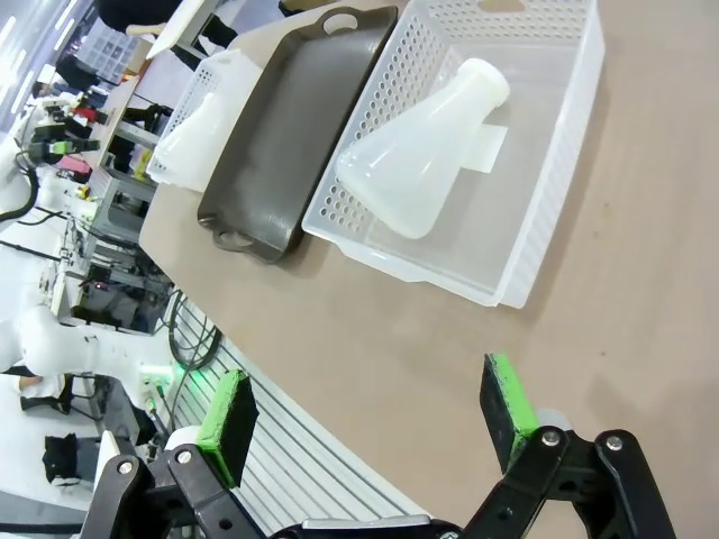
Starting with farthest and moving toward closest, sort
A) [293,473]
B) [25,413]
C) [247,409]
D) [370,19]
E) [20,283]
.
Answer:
[25,413]
[20,283]
[293,473]
[370,19]
[247,409]

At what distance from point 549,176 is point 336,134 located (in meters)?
0.325

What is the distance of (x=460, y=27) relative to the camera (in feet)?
1.254

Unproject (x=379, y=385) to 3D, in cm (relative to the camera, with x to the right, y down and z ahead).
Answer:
(1.8, 10.1, 37.7)

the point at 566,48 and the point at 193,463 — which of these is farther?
the point at 566,48

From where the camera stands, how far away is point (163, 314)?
103.1 cm

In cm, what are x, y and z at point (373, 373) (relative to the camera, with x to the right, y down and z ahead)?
(1.2, 9.1, 38.5)

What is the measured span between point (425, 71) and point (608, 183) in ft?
0.796

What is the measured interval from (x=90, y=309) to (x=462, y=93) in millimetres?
3358

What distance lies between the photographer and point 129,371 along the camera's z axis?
0.840 m

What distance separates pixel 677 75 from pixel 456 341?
321mm

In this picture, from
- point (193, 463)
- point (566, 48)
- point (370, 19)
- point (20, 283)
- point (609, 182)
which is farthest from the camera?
point (20, 283)

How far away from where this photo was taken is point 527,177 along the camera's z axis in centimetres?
33.0

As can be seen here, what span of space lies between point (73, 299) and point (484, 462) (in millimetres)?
3341

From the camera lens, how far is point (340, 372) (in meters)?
0.411

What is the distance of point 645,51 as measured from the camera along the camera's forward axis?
27.0 cm

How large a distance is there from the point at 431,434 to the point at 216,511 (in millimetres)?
278

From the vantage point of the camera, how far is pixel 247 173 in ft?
2.077

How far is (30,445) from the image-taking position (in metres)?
2.218

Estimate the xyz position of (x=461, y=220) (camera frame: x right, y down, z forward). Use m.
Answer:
(0.092, -0.053, 0.365)

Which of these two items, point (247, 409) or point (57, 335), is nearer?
point (247, 409)

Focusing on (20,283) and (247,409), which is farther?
(20,283)

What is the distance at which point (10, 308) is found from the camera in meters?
1.821
